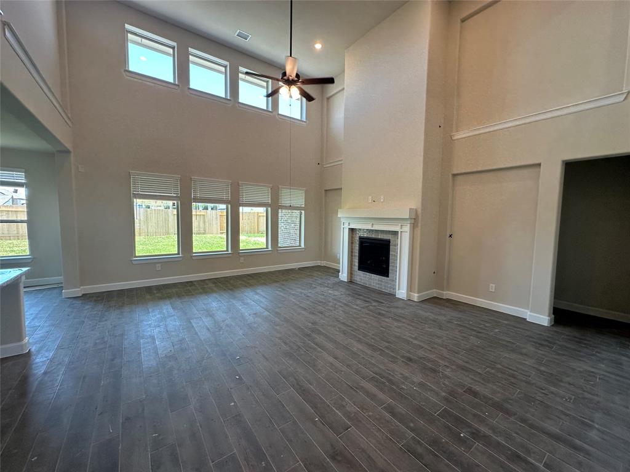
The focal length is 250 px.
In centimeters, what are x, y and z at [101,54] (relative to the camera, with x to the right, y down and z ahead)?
(-385, -328, 458)

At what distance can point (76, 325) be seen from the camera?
3311 mm

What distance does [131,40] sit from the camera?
4977 millimetres

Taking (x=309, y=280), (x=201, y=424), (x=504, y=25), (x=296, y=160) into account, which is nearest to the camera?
(x=201, y=424)

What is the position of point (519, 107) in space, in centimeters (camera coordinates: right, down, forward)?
(303, -190, 376)

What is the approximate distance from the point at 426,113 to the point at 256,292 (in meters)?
4.39

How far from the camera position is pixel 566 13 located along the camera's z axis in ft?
10.8

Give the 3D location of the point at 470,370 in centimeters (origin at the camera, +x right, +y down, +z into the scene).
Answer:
(151, 130, 245)

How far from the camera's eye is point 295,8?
15.1 ft

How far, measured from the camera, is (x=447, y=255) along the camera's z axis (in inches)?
184

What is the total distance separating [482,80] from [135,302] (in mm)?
6796

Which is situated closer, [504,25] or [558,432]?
[558,432]

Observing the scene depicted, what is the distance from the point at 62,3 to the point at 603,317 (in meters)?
9.84

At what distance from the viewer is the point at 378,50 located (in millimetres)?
5051

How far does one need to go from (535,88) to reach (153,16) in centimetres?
680

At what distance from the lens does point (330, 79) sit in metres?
3.97

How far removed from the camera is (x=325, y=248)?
7.68 metres

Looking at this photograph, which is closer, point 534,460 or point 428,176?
point 534,460

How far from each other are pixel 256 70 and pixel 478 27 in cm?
464

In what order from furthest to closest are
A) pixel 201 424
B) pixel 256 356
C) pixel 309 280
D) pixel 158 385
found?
pixel 309 280, pixel 256 356, pixel 158 385, pixel 201 424

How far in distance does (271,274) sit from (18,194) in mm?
5253

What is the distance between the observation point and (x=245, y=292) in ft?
15.8

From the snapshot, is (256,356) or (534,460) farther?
(256,356)
